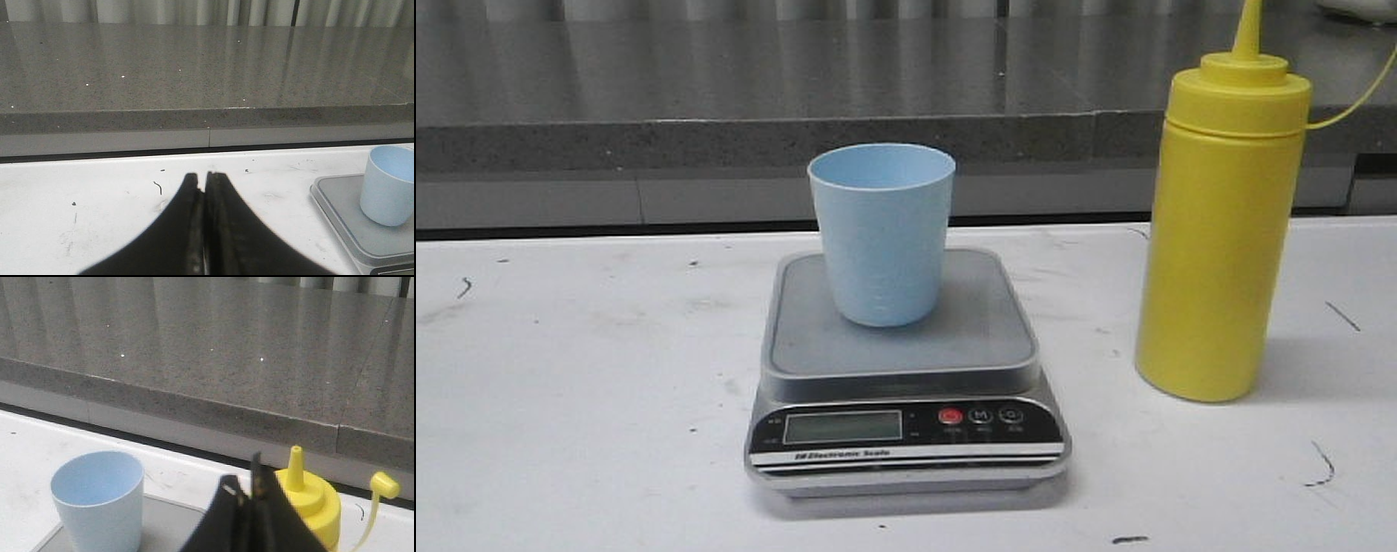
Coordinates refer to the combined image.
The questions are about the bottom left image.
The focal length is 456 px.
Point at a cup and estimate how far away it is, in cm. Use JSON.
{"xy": [99, 507], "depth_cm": 35.5}
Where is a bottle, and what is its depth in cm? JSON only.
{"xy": [310, 507], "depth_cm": 28.2}
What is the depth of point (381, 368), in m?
0.677
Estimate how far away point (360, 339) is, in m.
0.794
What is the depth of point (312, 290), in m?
1.100
